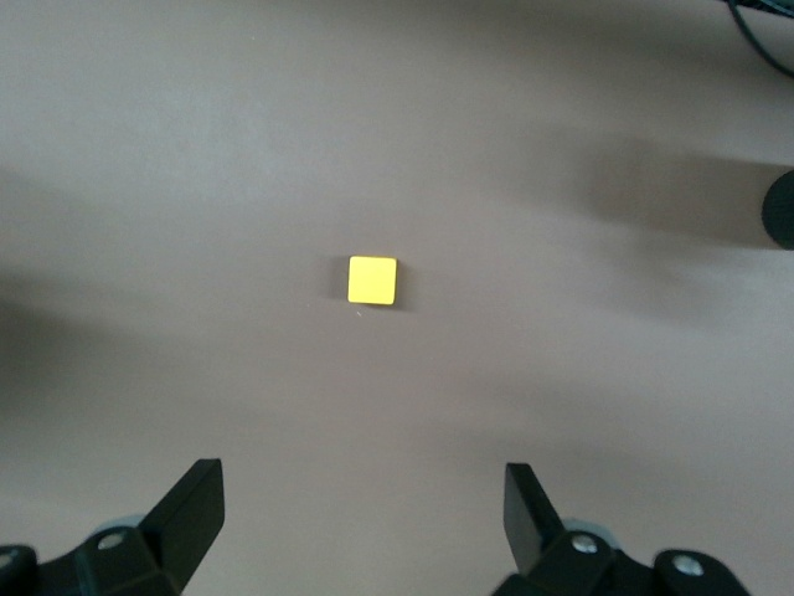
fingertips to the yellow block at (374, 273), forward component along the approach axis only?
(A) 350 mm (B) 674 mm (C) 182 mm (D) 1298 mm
A

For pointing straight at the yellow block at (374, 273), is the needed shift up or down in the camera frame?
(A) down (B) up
B

